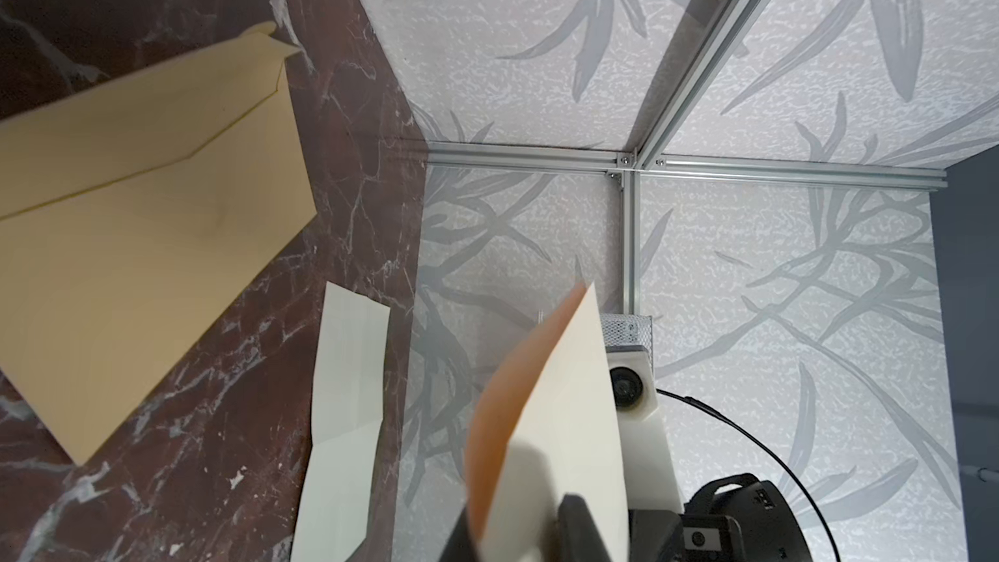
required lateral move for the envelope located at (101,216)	left
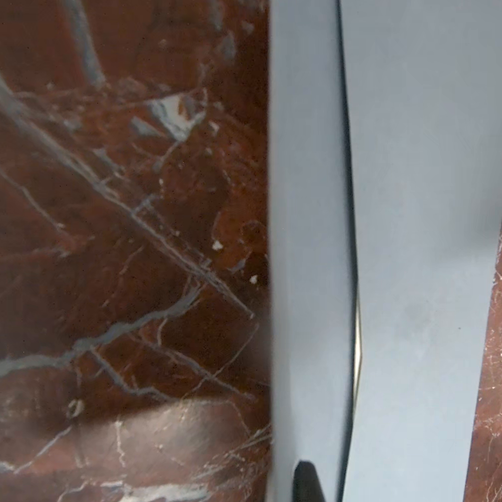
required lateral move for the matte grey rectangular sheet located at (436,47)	right
